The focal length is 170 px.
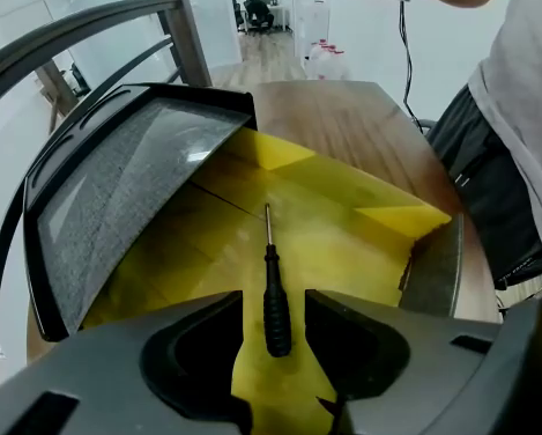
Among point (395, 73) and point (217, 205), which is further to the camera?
point (395, 73)

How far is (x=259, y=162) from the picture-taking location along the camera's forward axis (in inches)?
6.83

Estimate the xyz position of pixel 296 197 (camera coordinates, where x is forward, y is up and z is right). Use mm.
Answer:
(163, 19, 24)

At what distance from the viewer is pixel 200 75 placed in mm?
942

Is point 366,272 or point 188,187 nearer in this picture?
point 366,272

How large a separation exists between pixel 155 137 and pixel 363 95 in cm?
32.1

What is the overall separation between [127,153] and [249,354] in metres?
0.19

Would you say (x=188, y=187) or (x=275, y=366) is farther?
(x=188, y=187)

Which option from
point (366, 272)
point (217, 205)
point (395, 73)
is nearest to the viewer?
point (366, 272)

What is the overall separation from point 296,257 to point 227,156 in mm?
133

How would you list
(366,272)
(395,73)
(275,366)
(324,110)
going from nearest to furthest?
1. (275,366)
2. (366,272)
3. (324,110)
4. (395,73)

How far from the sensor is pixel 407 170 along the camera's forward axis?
0.17 metres

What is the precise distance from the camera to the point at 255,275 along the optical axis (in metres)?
0.14

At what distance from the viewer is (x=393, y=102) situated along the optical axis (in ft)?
0.78

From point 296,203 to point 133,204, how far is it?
0.13m

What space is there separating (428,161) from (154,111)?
338mm

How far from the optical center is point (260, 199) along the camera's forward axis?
16.5cm

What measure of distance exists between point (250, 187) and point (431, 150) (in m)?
0.26

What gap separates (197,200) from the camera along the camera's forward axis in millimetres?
169

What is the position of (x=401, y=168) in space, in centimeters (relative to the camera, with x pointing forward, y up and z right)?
(17.4, 5.7, 15.5)

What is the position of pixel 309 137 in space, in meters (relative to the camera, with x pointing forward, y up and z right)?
(0.202, 0.100, 0.047)

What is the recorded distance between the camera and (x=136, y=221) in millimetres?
94

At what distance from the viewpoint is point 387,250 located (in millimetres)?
135
